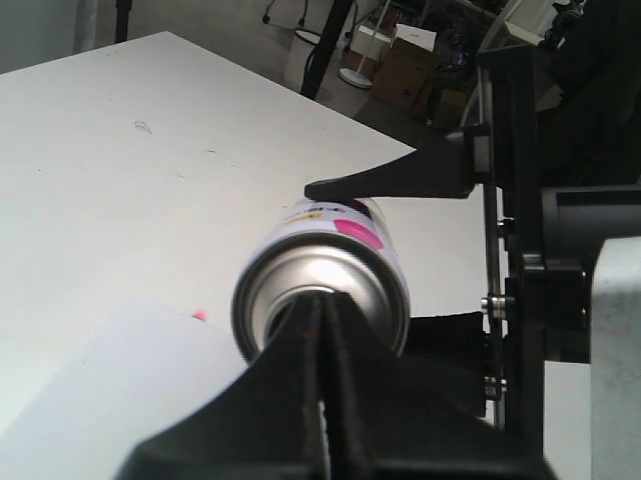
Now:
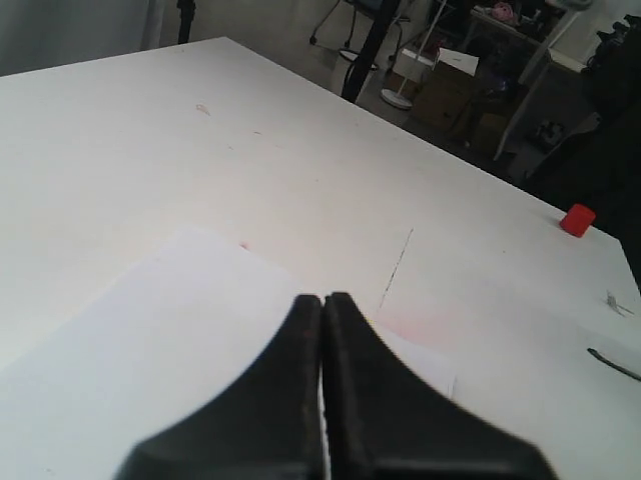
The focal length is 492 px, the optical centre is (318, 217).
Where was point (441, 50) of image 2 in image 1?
[398, 26]
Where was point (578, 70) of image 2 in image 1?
[535, 43]
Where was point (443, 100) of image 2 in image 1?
[402, 78]
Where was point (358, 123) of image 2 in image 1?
[323, 126]
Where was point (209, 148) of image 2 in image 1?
[151, 178]
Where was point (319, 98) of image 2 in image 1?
[279, 99]
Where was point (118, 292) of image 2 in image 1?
[29, 414]
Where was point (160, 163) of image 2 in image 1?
[88, 207]
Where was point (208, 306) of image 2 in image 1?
[154, 414]
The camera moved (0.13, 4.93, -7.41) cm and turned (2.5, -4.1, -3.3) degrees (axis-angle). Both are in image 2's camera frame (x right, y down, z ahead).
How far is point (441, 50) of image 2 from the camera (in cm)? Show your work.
Match in image 1: (398, 26)
Lens distortion: small
With the camera's turn undone = (398, 26) rotated by (-2.5, 4.1, 3.3) degrees = (443, 54)
Disparity in y = 54 - 50 = 4 px, too small to triangulate
Depth by eye ≈ 351.5 cm
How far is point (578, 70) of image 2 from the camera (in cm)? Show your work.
Match in image 1: (535, 43)
Lens distortion: small
With the camera's turn undone = (535, 43) rotated by (-2.5, 4.1, 3.3) degrees = (584, 75)
Disparity in x = 584 - 578 = 6 px, too small to triangulate
Depth by eye ≈ 293.3 cm
